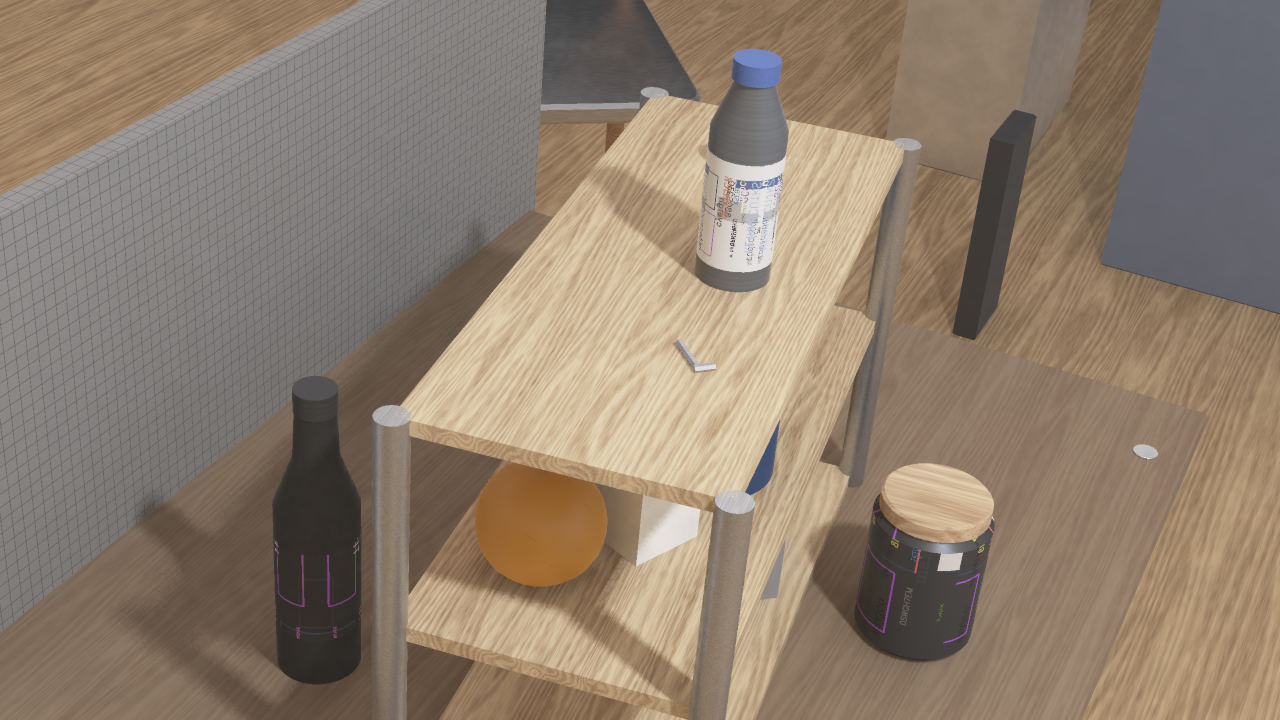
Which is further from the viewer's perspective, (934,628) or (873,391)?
(873,391)

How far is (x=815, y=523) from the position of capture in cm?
152.2

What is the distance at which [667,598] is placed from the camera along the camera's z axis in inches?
46.67

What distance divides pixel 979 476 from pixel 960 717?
1.024 ft

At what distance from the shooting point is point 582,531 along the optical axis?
45.21 inches

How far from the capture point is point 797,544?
149.6cm

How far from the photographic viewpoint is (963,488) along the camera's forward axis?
4.527ft

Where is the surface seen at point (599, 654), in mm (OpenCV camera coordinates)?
(-24, 178, 1135)

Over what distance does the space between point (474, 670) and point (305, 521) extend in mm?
176

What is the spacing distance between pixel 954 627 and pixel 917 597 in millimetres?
44

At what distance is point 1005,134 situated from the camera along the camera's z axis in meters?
2.843

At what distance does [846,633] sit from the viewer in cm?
142.4

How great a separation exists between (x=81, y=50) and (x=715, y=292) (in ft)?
9.167

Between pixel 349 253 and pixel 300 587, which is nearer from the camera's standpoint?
pixel 300 587

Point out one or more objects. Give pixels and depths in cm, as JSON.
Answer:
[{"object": "coin", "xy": [1145, 452], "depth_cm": 166.5}, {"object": "hex key", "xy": [692, 359], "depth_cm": 113.3}]

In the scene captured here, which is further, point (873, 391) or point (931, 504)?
point (873, 391)

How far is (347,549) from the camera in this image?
1.281m

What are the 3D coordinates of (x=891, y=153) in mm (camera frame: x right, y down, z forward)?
(190, -156, 1415)
